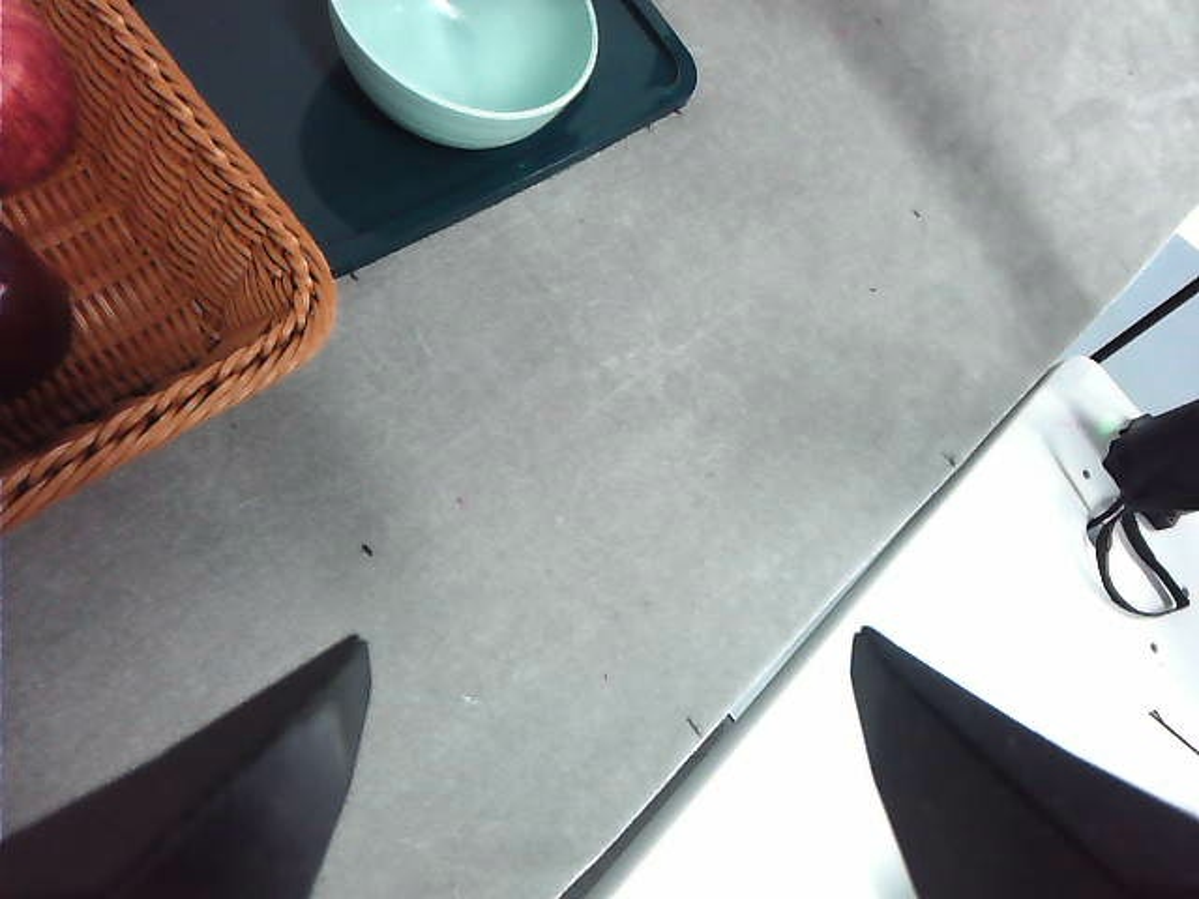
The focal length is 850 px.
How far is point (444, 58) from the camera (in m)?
0.428
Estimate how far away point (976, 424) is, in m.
0.492
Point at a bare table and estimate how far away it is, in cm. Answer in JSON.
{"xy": [619, 469], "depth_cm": 39.6}
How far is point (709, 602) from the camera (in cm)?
39.3
